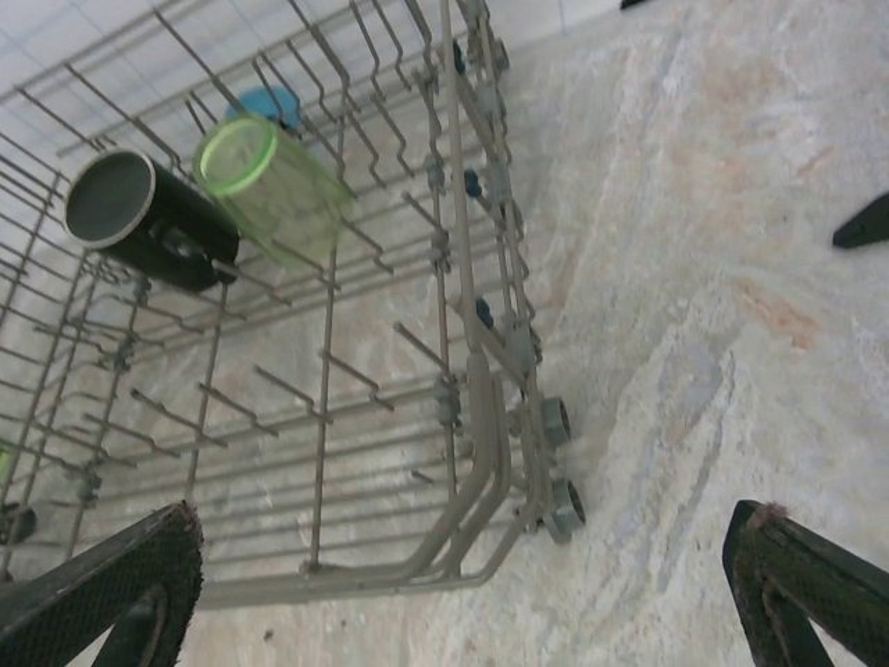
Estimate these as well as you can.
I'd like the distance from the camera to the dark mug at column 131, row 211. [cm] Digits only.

37.5

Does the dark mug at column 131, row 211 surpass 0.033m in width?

Yes

